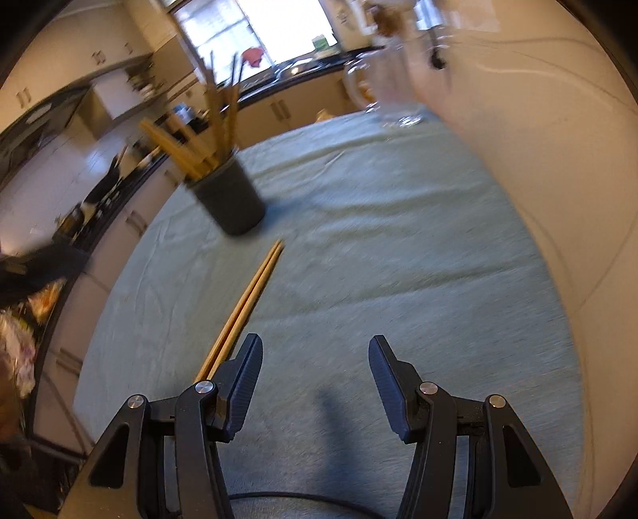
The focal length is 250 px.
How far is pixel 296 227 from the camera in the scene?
0.280 metres

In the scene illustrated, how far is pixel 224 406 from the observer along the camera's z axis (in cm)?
7.1

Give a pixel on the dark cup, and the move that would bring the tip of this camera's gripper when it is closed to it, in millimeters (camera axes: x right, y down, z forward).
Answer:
(231, 202), offset (-102, -126, 149)

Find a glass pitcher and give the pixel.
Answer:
(392,84)

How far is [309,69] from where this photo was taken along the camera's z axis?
1095mm

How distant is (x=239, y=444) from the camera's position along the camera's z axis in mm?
151

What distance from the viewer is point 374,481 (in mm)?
108

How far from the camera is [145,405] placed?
0.202 feet

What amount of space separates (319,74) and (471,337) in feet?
4.796

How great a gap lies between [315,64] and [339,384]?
169.3 cm

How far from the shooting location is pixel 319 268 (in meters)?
0.229

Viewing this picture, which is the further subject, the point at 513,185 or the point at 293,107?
the point at 293,107

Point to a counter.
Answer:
[104, 223]

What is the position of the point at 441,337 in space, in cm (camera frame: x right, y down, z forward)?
(8.8, 4.3, 15.0)

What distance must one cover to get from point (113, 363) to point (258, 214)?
32.3 cm

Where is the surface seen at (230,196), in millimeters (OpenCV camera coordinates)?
(-101, -95, 273)

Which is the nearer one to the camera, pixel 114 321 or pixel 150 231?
pixel 114 321

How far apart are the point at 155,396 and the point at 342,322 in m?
0.220

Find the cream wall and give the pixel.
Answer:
(558, 140)

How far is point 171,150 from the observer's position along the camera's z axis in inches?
10.08

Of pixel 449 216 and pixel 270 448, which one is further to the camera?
pixel 449 216
